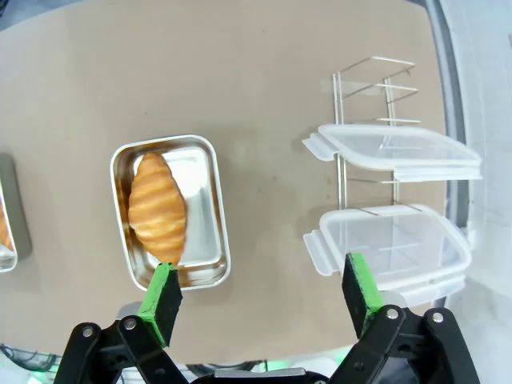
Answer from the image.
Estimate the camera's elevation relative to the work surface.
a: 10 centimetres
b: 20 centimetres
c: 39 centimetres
c

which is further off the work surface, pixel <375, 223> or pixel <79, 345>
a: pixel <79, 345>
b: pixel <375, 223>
a

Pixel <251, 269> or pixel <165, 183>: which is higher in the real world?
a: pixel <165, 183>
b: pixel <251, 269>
a

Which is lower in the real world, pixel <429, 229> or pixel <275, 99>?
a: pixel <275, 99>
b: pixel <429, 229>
a

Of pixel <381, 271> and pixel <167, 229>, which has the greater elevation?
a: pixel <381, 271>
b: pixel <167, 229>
a

